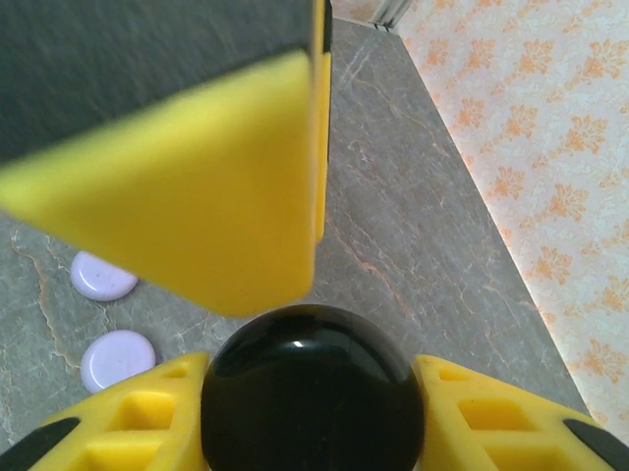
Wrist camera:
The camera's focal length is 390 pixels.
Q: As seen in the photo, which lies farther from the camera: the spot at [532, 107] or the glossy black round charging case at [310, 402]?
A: The spot at [532, 107].
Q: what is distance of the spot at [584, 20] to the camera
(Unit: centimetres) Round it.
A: 51 cm.
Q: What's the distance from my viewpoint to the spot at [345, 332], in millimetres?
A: 78 mm.
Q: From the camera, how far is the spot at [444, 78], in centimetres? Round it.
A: 70 cm.
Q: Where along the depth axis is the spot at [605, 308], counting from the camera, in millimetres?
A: 513 mm.
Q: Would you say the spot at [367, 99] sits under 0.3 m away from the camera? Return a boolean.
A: False
